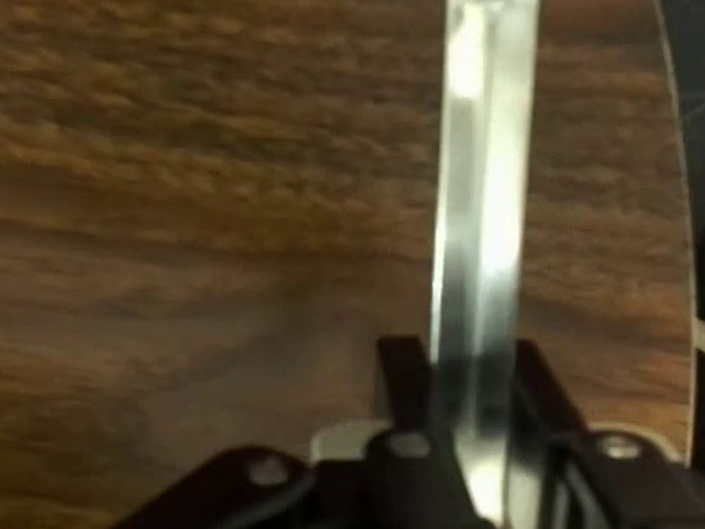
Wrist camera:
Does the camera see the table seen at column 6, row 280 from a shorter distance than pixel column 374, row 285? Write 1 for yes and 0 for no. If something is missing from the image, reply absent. 1
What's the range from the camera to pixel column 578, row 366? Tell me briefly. Depth: 8.7 inches.
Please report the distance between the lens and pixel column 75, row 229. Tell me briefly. 6.7 inches.
